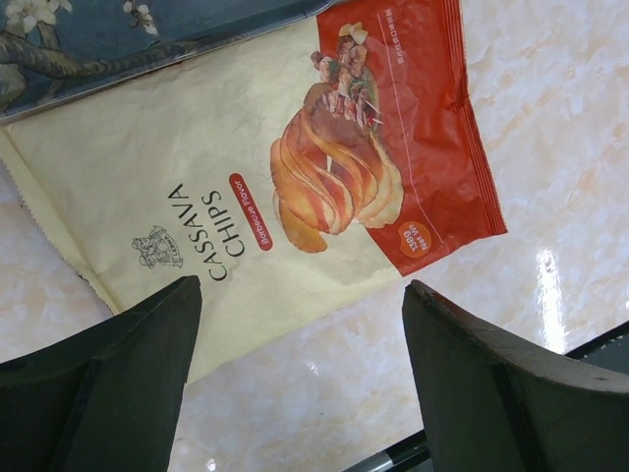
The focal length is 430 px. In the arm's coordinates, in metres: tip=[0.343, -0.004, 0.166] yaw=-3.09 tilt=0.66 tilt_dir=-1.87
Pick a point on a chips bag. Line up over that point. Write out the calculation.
Chips bag: pixel (271, 169)
Going straight down, the gripper lands at: (248, 219)
Gap right in the picture ≈ 0.017 m
Gap up in the picture ≈ 0.029 m
Picture right, in the arm's axes = (cos(yaw), sin(yaw)) = (cos(-3.09), sin(-3.09)) = (-0.999, -0.052)
Picture up, in the arm's axes = (-sin(yaw), cos(yaw)) = (0.052, -0.999)
Move = gap right × picture right + gap up × picture up = 0.017 × (-0.999, -0.052) + 0.029 × (0.052, -0.999) = (-0.015, -0.030) m
Target = tip + move = (0.343, -0.004) + (-0.015, -0.030) = (0.328, -0.034) m
Length of the move = √((-0.015)² + (-0.030)²) = 0.034 m
Lined up already (within 0.02 m)? 0.034 ≥ 0.02, so no
